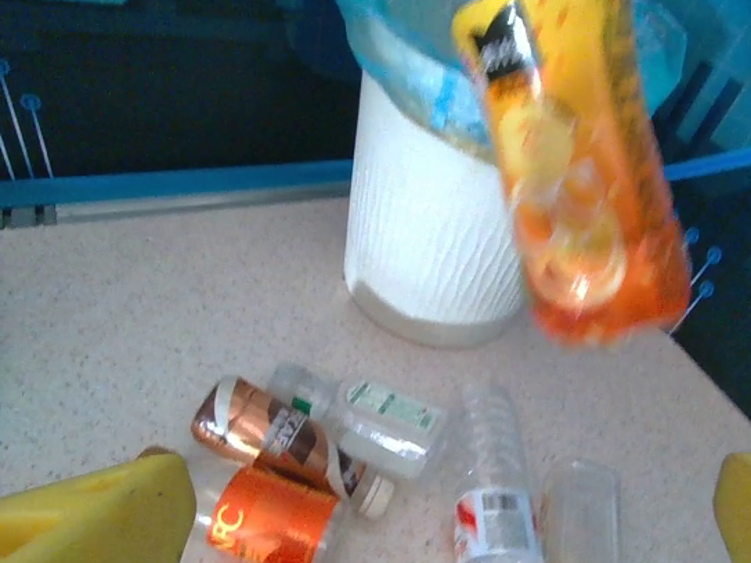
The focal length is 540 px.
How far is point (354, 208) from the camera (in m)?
0.548
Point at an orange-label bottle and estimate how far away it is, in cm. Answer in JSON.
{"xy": [545, 40], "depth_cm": 17.0}
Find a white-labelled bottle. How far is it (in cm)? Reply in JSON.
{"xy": [499, 555], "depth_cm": 38.5}
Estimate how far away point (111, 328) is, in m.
0.506
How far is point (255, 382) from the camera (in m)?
0.504
